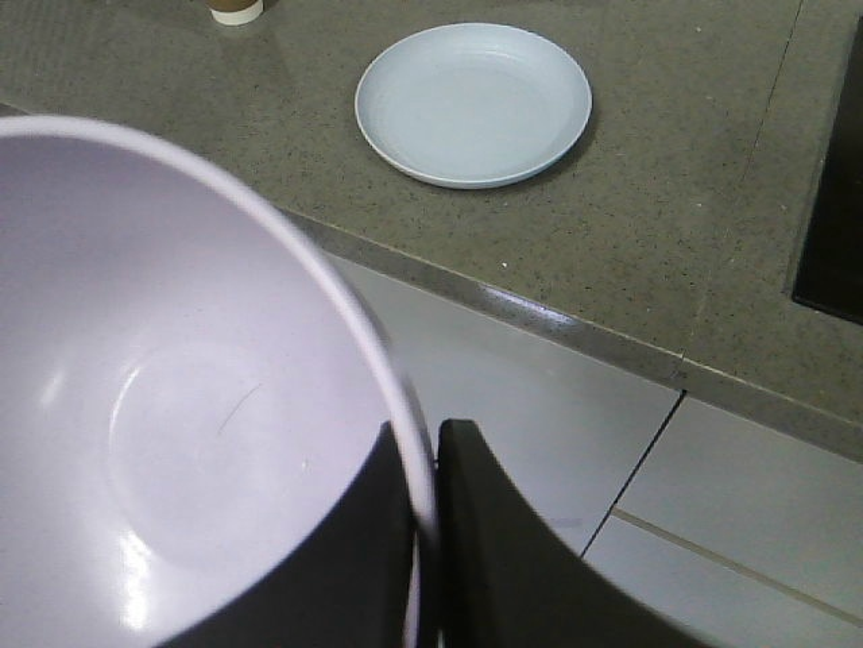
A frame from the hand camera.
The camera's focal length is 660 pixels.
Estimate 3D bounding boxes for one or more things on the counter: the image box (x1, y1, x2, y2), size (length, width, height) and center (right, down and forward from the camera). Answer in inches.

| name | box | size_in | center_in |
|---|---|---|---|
| white plate | [355, 23, 592, 189] | [8.3, 8.2, 1.0] | [1.6, -8.4, 25.3] |

